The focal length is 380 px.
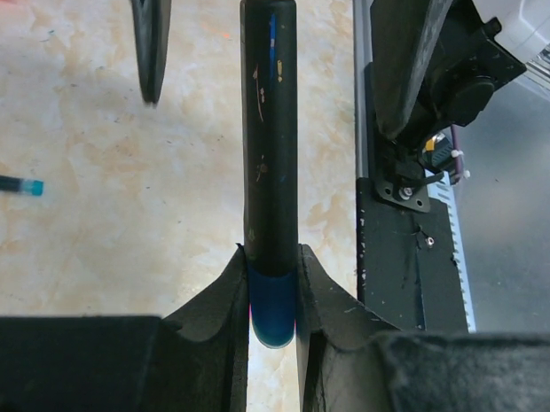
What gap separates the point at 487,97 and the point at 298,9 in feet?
0.85

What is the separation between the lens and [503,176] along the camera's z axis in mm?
506

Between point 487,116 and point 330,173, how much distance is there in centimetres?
33.8

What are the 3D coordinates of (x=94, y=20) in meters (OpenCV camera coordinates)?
(-0.154, -0.158, 0.324)

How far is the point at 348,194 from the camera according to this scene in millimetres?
368

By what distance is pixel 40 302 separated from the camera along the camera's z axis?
0.719 ft

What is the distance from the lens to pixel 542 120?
648mm

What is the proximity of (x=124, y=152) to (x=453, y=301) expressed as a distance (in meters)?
0.32

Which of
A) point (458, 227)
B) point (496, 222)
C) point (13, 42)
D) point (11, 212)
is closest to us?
point (11, 212)

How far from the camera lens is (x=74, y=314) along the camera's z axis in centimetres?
22.5

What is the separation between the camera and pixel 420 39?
0.394 ft

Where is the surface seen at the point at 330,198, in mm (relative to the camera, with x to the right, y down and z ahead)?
(51, -7, 356)

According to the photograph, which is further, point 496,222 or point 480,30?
point 496,222

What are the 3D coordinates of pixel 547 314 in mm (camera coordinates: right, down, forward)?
(301, 120, 418)

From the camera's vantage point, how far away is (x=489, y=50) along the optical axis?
0.30 m

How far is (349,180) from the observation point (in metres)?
0.38

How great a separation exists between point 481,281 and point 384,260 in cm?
12.6

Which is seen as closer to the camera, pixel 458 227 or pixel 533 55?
pixel 533 55

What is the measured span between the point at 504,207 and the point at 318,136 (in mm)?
267

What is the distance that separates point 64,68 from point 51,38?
30 mm

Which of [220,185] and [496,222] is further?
[496,222]

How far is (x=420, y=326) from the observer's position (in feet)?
1.08

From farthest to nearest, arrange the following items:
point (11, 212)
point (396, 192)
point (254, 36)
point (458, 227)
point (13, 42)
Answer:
point (458, 227), point (396, 192), point (13, 42), point (11, 212), point (254, 36)
